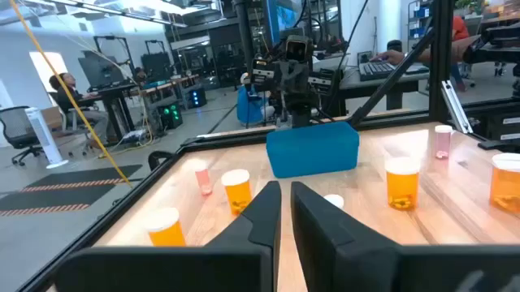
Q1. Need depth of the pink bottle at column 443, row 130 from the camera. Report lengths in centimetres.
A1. 48

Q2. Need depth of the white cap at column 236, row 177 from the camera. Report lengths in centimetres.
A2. 43

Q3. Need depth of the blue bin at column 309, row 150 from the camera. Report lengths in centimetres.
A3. 51

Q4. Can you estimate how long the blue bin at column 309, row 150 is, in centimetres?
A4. 17

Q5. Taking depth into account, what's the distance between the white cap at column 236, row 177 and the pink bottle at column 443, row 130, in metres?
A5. 0.39

